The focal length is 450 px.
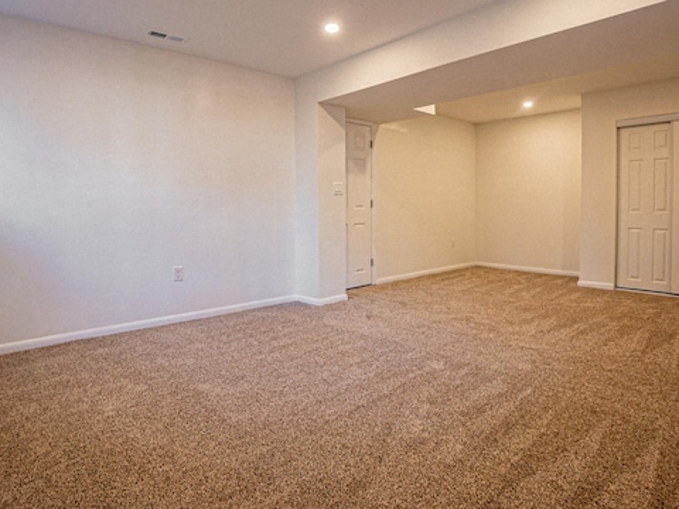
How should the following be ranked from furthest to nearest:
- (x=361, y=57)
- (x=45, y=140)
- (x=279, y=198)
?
1. (x=279, y=198)
2. (x=361, y=57)
3. (x=45, y=140)

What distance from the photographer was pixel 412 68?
3721 millimetres

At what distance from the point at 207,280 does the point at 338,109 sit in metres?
2.31

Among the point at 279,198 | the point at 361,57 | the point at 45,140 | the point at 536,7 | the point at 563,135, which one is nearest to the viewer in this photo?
the point at 536,7

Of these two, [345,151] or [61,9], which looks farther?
[345,151]

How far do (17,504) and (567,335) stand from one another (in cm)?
357

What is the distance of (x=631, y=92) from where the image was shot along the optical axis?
206 inches

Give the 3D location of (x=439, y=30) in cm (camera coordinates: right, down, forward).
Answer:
(78, -174, 348)

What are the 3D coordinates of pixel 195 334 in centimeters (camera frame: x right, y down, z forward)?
(-122, 68, 389)

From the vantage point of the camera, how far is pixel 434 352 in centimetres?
326

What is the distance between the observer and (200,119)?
434cm

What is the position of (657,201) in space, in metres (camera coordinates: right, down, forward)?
(3.73, -0.62, 5.19)

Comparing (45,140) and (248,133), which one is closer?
(45,140)

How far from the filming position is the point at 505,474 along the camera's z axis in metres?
1.73

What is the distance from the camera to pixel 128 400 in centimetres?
255

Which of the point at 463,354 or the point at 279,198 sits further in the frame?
the point at 279,198

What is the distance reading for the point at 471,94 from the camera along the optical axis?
424cm

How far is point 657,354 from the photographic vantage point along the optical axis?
310cm

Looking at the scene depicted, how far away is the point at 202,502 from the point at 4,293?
2.73 metres

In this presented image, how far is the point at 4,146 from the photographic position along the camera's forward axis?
3.35 metres

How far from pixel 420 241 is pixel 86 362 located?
493cm

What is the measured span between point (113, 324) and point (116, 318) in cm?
5

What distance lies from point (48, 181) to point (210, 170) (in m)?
1.35
